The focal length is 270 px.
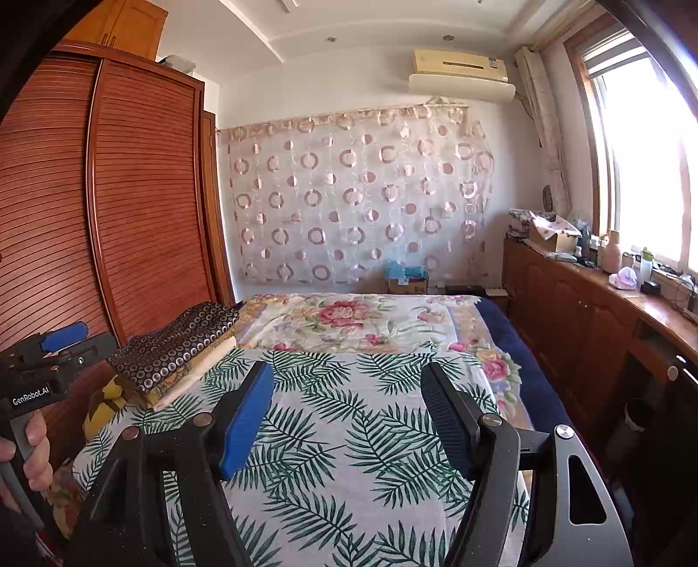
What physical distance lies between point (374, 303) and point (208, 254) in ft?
3.100

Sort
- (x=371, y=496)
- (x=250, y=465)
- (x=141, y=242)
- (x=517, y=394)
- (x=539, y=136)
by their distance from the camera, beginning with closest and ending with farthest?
(x=371, y=496)
(x=250, y=465)
(x=517, y=394)
(x=141, y=242)
(x=539, y=136)

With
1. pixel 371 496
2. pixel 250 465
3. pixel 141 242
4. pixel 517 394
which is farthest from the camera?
pixel 141 242

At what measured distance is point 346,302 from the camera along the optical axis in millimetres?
1489

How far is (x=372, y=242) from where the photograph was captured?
2.097 meters

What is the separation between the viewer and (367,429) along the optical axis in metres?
0.347

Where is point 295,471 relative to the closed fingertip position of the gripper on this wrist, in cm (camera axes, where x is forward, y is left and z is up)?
(15.2, 6.7, -18.1)

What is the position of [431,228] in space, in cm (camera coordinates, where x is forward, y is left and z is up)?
(198.7, -64.6, 53.7)

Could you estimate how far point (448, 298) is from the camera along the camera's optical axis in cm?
145.3

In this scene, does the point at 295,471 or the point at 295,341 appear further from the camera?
the point at 295,341

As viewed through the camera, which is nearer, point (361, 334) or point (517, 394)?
point (517, 394)

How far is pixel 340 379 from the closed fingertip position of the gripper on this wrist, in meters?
0.351

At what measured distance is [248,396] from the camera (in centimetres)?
9.3

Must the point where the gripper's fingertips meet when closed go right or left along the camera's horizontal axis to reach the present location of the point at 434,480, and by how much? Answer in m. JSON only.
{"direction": "right", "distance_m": 0.101}

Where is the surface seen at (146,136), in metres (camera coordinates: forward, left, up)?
(0.742, 0.855, 0.680)

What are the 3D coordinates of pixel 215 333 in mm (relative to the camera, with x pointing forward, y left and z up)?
(498, 270, -72)

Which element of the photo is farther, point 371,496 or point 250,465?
point 250,465

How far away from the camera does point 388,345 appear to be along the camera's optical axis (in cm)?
105.2

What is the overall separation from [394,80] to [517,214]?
1.417 metres

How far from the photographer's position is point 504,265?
195.8 centimetres

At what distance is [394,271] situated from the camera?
2.049 metres

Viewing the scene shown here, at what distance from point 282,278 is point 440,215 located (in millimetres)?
1417

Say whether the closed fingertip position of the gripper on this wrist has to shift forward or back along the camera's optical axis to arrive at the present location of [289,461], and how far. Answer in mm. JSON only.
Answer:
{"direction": "forward", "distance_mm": 168}

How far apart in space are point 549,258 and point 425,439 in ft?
5.016

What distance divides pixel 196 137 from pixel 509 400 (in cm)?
177.8

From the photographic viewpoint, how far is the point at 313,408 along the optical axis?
0.394 metres

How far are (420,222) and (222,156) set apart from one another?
5.879 ft
